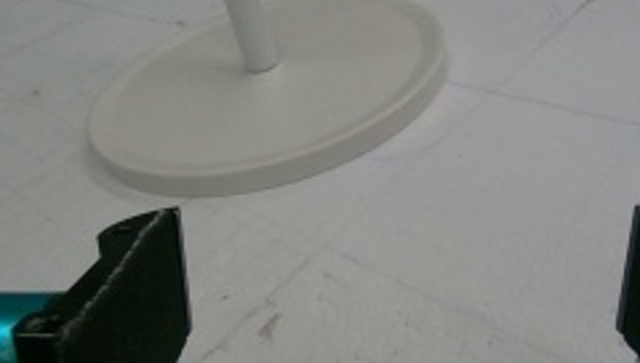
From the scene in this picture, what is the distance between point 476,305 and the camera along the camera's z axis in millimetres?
184

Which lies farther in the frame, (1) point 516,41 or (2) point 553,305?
(1) point 516,41

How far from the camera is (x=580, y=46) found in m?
0.300

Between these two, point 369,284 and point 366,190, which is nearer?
point 369,284

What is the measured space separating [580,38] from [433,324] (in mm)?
201

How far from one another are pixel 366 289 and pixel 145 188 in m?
0.134

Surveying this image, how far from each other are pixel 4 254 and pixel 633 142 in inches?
11.00

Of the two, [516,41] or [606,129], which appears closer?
[606,129]

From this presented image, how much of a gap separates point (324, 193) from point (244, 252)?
0.044m

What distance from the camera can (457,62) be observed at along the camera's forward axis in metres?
0.316

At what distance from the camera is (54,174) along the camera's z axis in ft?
1.049

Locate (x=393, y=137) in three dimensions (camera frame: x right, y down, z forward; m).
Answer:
(0.035, -0.020, 0.273)

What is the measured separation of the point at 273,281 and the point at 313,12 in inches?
9.01

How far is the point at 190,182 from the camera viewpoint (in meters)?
0.267

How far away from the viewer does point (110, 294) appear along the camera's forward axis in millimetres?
75

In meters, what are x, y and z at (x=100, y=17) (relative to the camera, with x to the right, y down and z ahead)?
(-0.194, -0.145, 0.531)

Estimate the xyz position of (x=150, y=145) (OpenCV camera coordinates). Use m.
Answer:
(-0.084, -0.018, 0.296)

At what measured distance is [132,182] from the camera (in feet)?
0.945

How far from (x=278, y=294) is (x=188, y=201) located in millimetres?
83

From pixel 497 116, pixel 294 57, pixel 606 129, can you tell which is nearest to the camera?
pixel 606 129

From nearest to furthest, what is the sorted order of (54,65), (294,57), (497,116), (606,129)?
(606,129)
(497,116)
(294,57)
(54,65)

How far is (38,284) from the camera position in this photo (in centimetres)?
24.7

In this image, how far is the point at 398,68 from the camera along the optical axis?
30.1cm
